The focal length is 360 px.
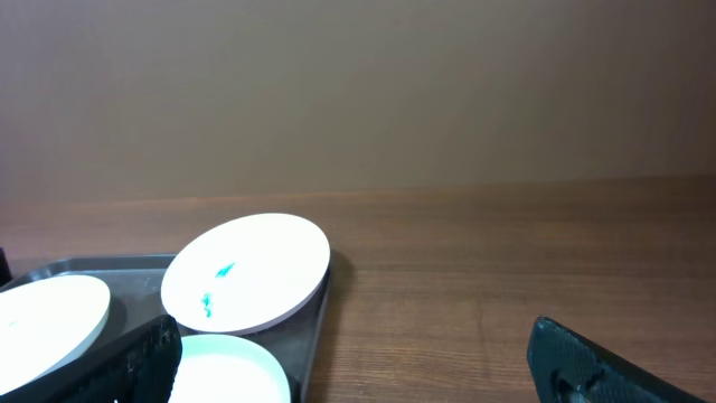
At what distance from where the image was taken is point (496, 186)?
1.993ft

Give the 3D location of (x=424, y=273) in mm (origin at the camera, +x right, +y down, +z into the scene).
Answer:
(80, 84, 414)

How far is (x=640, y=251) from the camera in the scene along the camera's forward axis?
417mm

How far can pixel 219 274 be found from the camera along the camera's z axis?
42.1 cm

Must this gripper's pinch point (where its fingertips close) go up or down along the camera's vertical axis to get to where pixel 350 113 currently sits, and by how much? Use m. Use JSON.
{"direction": "up", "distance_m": 0.174}

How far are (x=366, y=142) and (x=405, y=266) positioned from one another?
250mm

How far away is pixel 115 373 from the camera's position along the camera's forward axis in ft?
0.23

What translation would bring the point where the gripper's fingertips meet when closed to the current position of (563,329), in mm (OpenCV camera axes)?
(48, -5, -13)

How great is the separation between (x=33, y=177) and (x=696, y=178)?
3.843 feet

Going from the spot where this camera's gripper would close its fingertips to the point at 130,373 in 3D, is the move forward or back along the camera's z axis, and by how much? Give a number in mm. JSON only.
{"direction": "back", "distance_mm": 20}

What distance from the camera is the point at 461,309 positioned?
0.36 metres

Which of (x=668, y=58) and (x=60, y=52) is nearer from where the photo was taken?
(x=668, y=58)

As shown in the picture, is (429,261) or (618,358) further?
(429,261)

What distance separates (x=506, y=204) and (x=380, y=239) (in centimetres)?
20.7

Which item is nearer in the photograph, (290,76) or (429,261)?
(429,261)

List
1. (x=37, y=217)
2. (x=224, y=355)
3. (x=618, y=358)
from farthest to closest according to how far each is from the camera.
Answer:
(x=37, y=217) → (x=224, y=355) → (x=618, y=358)

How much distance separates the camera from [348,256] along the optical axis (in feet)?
1.50

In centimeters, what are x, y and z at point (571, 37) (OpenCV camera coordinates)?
(30.7, -23.1, 51.0)

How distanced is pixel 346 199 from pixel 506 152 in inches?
10.77

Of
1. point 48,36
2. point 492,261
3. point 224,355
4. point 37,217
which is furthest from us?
point 37,217

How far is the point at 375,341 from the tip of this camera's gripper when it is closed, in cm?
25.4

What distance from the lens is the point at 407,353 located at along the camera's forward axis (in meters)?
0.32

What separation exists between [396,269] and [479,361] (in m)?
0.15

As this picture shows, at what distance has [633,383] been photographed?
61mm

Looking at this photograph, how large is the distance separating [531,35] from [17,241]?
0.86m

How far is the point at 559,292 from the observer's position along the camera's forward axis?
0.37 meters

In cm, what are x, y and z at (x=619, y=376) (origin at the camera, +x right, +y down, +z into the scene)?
(4.7, 3.1, 6.4)
